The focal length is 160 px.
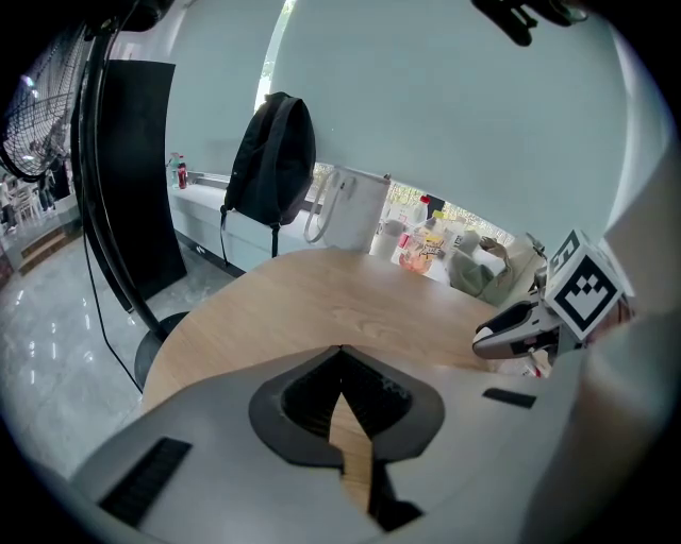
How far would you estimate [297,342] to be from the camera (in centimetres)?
16.4

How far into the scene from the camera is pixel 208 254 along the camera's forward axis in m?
0.801

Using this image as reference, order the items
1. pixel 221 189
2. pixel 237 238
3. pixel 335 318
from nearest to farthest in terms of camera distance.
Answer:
pixel 335 318 → pixel 237 238 → pixel 221 189

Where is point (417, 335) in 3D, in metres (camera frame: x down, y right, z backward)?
(0.092, 0.114, -0.206)

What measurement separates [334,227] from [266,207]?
22.9 centimetres

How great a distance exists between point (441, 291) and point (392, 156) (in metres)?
0.474

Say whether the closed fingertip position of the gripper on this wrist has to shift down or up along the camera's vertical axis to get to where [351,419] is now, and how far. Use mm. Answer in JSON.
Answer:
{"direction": "down", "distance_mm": 78}

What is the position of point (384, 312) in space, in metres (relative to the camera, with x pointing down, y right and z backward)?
(0.063, 0.070, -0.230)

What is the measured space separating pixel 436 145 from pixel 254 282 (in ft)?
2.123

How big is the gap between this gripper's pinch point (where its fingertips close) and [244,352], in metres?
0.111

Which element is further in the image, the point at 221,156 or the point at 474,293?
the point at 221,156

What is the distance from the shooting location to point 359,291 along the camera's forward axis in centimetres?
25.9

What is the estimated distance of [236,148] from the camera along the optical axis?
2.039 feet

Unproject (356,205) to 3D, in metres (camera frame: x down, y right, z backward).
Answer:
(-0.156, 0.046, -0.366)

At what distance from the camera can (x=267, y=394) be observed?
5.4 centimetres

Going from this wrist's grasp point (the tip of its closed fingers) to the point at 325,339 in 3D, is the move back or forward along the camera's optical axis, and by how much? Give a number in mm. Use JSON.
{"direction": "forward", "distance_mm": 66}

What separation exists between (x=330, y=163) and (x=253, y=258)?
1.669ft

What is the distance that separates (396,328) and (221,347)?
0.213 m

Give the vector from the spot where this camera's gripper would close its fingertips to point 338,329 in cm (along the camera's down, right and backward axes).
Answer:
(2.0, -0.7, -8.1)

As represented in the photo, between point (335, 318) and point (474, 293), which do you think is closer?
point (335, 318)

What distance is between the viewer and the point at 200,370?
10.9 centimetres

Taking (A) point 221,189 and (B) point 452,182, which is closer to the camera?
(B) point 452,182

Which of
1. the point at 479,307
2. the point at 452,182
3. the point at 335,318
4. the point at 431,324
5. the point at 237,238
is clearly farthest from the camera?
the point at 237,238

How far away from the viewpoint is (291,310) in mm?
198

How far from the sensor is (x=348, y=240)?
1.342ft

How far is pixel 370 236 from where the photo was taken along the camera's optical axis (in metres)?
0.403

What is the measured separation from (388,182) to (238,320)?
35.6 centimetres
